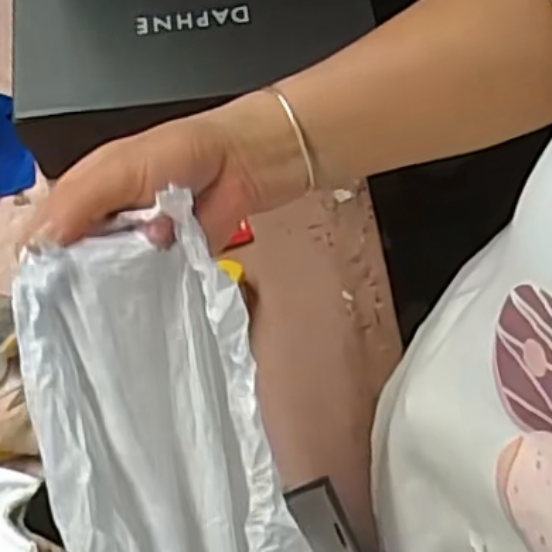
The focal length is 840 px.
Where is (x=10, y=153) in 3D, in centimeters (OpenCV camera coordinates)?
(-23.3, -10.7, 73.2)

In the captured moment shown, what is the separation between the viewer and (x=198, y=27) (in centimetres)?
68.9

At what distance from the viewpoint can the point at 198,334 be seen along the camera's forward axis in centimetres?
38.4

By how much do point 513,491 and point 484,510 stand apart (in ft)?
0.128

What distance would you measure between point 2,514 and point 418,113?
405 mm

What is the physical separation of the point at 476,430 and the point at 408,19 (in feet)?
0.716

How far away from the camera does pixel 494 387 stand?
33.2cm

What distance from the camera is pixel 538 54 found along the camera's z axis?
1.353ft

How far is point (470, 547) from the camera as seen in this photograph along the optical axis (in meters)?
0.375

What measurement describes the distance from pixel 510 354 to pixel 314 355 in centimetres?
35.6

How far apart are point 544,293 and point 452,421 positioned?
96mm

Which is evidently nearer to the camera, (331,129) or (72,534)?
(72,534)

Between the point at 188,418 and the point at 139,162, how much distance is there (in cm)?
12.0

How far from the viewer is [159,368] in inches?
14.91

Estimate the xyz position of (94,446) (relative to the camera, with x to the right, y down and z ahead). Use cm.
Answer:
(-7.9, 7.4, 36.1)

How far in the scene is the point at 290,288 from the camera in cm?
69.2

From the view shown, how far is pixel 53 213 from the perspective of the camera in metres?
0.370

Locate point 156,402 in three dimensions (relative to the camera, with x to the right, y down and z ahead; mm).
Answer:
(-54, 57, 375)

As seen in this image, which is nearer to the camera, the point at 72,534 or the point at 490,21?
the point at 72,534

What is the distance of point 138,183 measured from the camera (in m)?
0.385
